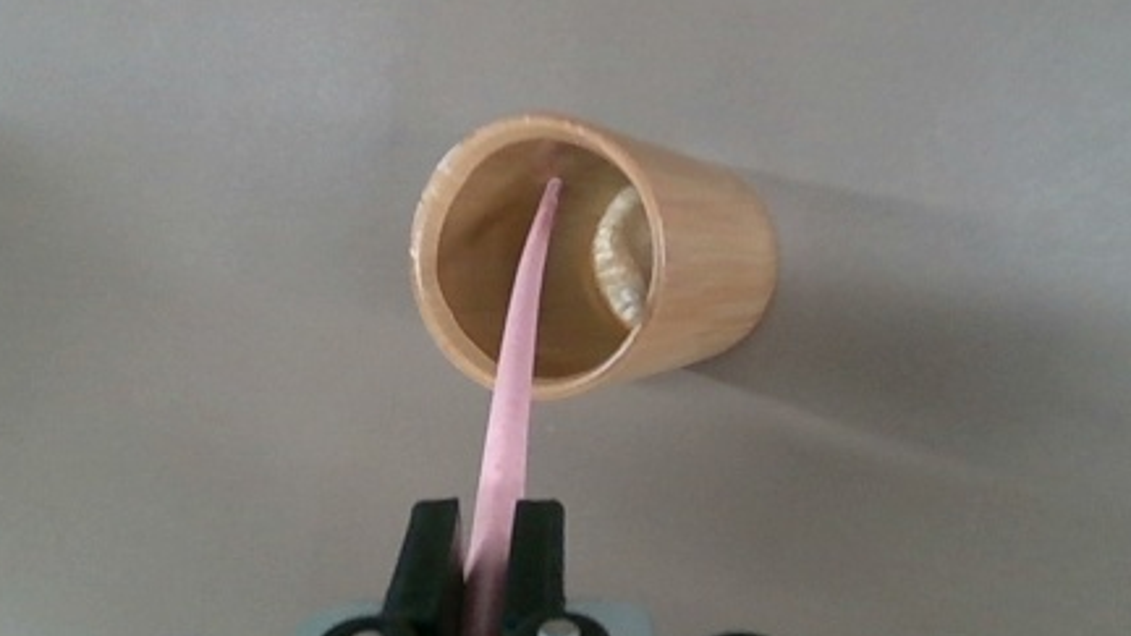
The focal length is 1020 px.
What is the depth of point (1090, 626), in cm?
33.1
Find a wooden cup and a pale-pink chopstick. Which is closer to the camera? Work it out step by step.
Wooden cup: pixel (666, 255), depth ≈ 27.2 cm
Pale-pink chopstick: pixel (514, 367), depth ≈ 20.1 cm
Compare the depths: 20.1 < 27.2
Closer: pale-pink chopstick
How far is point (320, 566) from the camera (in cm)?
46.7
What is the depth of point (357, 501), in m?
0.46
